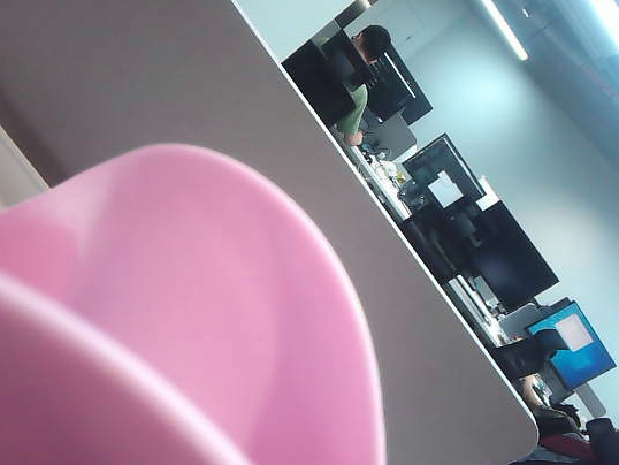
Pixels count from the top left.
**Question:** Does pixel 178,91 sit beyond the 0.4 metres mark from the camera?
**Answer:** Yes.

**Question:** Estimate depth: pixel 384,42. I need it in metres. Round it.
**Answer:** 2.69

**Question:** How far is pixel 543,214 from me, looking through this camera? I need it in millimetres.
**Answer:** 4714

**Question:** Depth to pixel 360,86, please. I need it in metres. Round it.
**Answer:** 2.68

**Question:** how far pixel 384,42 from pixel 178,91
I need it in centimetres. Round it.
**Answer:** 232

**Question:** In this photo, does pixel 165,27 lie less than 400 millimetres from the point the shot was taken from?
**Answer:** No.

